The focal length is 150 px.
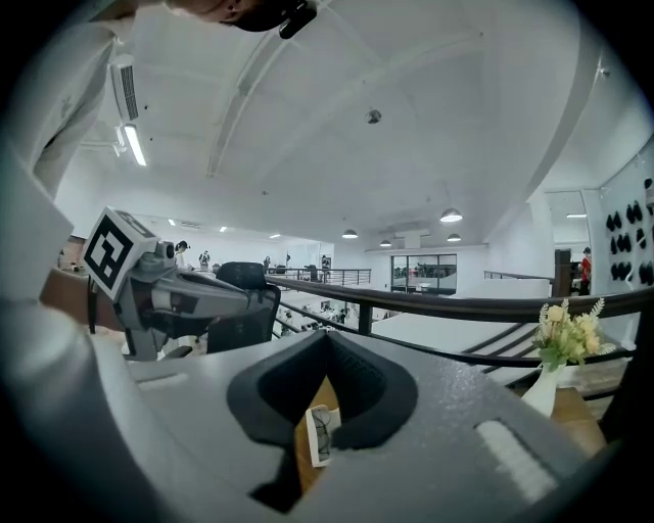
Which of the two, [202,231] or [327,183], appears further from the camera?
[202,231]

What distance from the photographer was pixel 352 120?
1982 millimetres

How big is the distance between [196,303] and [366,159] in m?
3.494

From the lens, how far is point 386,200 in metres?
4.075

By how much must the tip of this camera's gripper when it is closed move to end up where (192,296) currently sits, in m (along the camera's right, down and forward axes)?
(-0.124, -0.014, 0.011)

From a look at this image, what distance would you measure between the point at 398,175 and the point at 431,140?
43.22 inches

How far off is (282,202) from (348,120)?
111.49 inches

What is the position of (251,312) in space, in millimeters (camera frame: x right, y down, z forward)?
(-477, 347, 866)

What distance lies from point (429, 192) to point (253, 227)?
17.360ft

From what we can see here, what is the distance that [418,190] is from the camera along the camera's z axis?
134.41 inches

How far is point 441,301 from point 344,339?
0.569 m

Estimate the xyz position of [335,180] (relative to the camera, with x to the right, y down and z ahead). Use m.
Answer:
(0.169, -1.856, 3.519)

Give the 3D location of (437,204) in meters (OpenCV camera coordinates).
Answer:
(3.156, -1.492, 3.784)

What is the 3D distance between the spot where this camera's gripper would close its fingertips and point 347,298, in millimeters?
703

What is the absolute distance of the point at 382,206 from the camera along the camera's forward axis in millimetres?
4399

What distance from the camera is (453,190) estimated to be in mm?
3090

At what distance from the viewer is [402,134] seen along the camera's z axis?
2084 millimetres

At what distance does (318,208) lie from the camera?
183.97 inches

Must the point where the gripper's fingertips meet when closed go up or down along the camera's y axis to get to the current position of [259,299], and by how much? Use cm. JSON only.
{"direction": "down", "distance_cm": 22.1}

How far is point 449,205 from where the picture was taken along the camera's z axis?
12.105 feet

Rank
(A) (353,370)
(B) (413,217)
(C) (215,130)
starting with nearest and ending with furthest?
(A) (353,370), (C) (215,130), (B) (413,217)

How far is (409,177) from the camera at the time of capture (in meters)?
3.057

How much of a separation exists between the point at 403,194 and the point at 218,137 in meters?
4.319

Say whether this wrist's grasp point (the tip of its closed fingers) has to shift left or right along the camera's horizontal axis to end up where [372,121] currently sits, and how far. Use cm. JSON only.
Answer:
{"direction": "right", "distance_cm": 52.3}

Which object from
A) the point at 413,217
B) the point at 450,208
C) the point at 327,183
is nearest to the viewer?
the point at 450,208

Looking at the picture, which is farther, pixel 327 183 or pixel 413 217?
pixel 413 217

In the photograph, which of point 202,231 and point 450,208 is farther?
point 202,231
